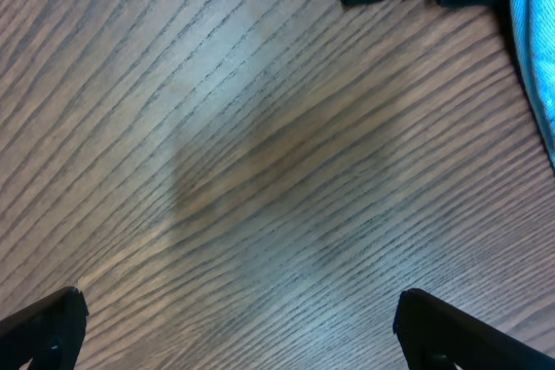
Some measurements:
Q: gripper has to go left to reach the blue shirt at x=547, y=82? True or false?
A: False
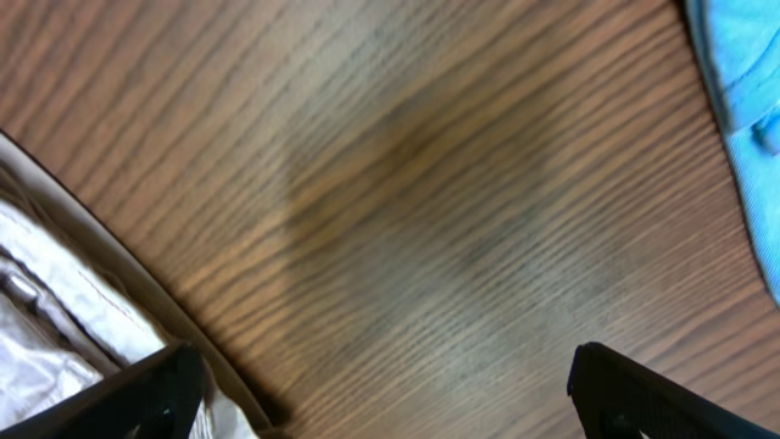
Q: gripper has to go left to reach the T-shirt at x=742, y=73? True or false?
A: False
